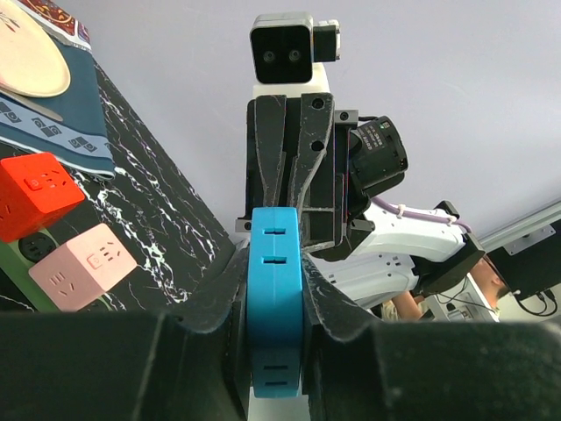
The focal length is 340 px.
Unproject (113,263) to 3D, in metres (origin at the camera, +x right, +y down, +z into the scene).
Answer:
(-0.171, 0.051, 0.345)

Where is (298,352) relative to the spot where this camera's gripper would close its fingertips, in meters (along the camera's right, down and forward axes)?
(0.007, 0.019, -0.054)

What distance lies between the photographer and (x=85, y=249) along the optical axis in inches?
12.78

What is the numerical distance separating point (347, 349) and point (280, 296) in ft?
0.181

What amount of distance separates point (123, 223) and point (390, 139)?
40.8cm

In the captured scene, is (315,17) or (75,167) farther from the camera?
(315,17)

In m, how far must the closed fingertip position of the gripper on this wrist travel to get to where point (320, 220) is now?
0.079

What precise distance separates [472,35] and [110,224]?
731mm

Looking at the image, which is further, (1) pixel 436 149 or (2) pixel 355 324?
(1) pixel 436 149

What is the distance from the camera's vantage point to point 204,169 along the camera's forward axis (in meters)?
0.795

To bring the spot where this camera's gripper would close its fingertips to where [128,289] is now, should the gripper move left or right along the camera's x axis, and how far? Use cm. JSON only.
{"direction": "left", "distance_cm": 20.6}

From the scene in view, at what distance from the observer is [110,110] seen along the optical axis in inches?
25.37

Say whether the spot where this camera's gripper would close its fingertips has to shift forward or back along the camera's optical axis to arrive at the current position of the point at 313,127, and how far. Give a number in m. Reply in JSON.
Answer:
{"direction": "forward", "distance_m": 0.066}

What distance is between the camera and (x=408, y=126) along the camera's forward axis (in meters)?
0.722

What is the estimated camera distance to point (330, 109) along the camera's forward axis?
220mm

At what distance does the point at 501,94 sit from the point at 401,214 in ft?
1.511

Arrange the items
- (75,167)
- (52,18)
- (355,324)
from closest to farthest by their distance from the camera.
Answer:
(355,324) → (75,167) → (52,18)

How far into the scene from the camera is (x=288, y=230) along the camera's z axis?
4.72 inches

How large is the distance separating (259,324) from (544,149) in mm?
843

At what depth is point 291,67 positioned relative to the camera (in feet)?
0.801

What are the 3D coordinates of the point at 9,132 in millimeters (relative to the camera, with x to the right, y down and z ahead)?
(-342, -101, 424)

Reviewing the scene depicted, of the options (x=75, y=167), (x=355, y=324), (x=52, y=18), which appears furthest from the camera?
(x=52, y=18)

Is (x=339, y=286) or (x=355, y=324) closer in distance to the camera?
(x=355, y=324)

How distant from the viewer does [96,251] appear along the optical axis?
0.334 m

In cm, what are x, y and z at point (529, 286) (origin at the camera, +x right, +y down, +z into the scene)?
(62.2, 18.3, 85.1)

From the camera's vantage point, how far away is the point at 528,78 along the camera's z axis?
66.6 centimetres

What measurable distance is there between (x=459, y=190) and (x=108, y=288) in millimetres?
717
